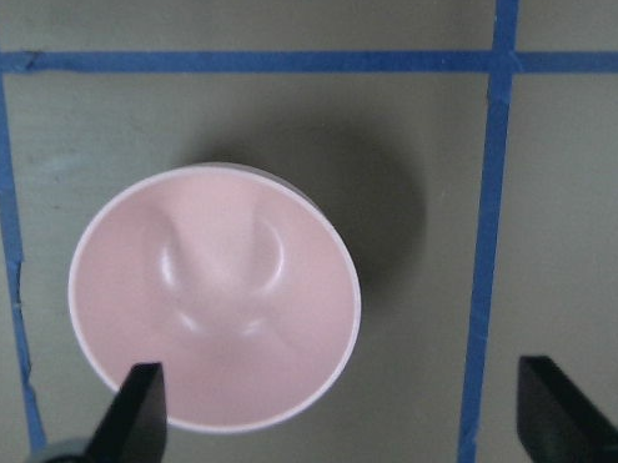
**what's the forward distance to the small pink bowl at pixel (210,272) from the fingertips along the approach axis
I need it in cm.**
12.8 cm

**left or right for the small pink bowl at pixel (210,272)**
left

